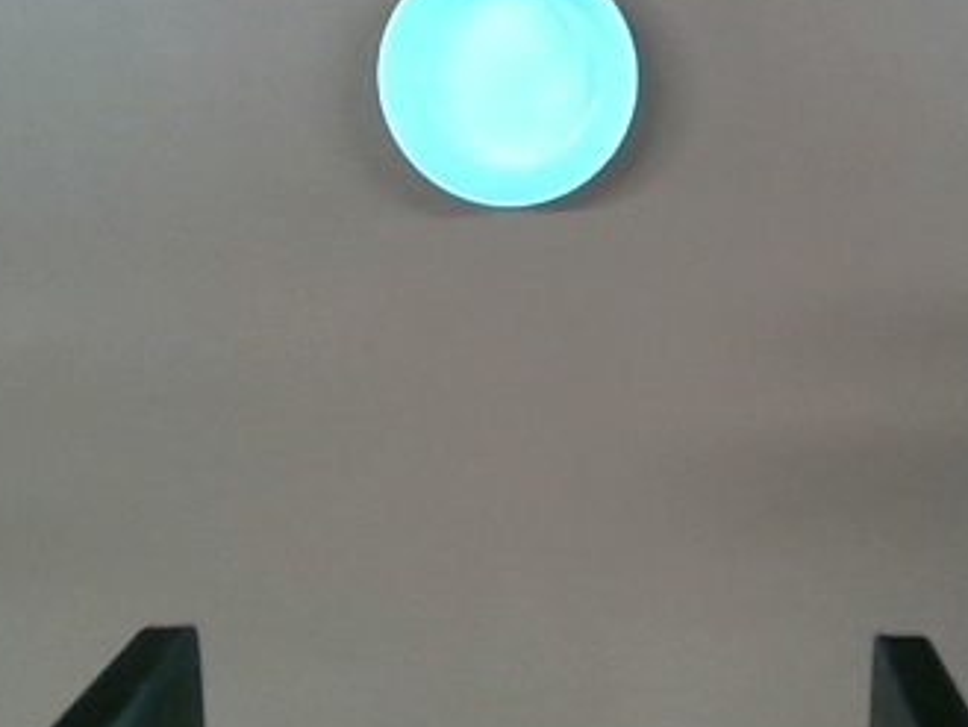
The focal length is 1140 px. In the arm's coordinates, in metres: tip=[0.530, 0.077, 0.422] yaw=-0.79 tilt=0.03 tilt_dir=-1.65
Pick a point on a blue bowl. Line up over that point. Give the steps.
Blue bowl: at (507, 48)
Going straight down, the gripper lands at: (576, 246)
Offset right in the picture ≈ -0.033 m
Offset up in the picture ≈ 0.100 m
Picture right, in the arm's axes = (cos(yaw), sin(yaw)) = (cos(-0.79), sin(-0.79)) = (0.704, -0.710)
Picture up, in the arm's axes = (-sin(yaw), cos(yaw)) = (0.710, 0.704)
Move = offset right × picture right + offset up × picture up = -0.033 × (0.704, -0.710) + 0.100 × (0.710, 0.704) = (0.048, 0.094) m
Goal = tip + move = (0.530, 0.077) + (0.048, 0.094) = (0.578, 0.171) m
Length of the move = √(0.048² + 0.094²) = 0.106 m
Lined up to begin with (within 0.02 m)? 0.106 ≥ 0.02, so no
